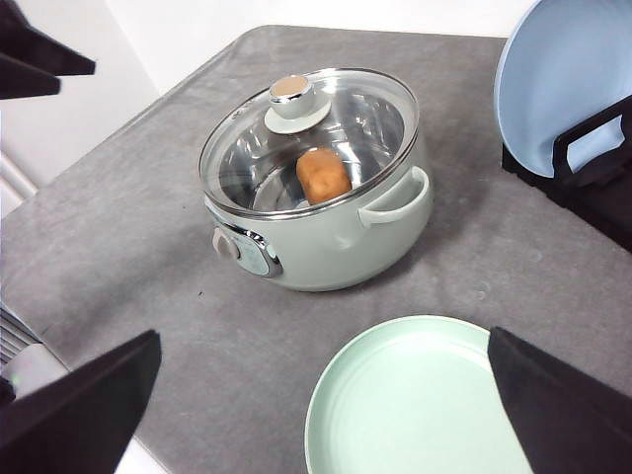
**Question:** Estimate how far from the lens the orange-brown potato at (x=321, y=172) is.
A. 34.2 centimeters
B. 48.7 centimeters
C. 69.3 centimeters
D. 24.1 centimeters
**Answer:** B. 48.7 centimeters

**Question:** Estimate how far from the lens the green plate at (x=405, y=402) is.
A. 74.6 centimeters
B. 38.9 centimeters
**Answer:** B. 38.9 centimeters

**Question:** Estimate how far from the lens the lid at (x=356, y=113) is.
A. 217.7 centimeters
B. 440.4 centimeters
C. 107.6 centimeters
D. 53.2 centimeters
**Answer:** D. 53.2 centimeters

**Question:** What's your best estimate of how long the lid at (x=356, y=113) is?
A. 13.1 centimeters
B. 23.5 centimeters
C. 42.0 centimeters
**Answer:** B. 23.5 centimeters

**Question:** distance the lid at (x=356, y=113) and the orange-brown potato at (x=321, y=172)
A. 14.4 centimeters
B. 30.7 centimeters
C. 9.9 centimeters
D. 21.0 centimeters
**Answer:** C. 9.9 centimeters

